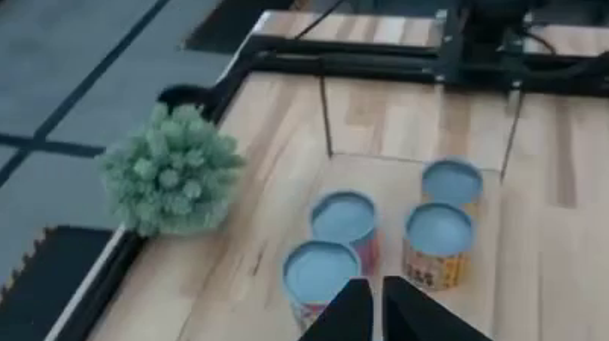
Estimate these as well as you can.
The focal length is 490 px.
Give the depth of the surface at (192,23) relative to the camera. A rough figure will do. 2.93 m
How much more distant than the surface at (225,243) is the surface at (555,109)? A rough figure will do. 0.09 m
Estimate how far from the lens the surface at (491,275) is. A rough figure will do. 0.48 m
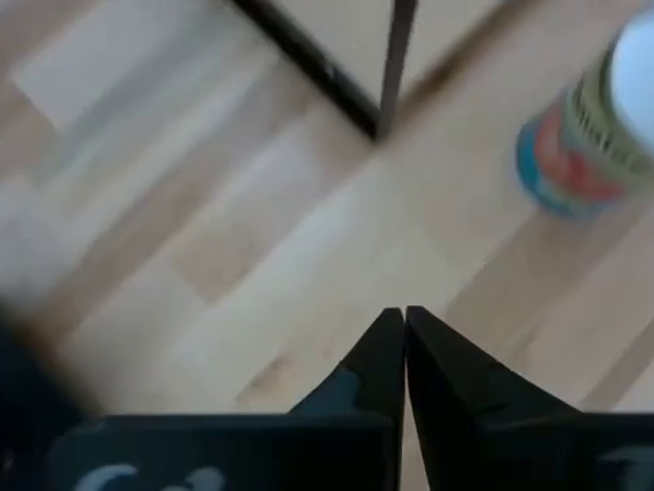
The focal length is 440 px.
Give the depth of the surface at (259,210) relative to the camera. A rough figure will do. 0.25 m
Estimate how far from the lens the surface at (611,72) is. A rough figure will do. 0.15 m
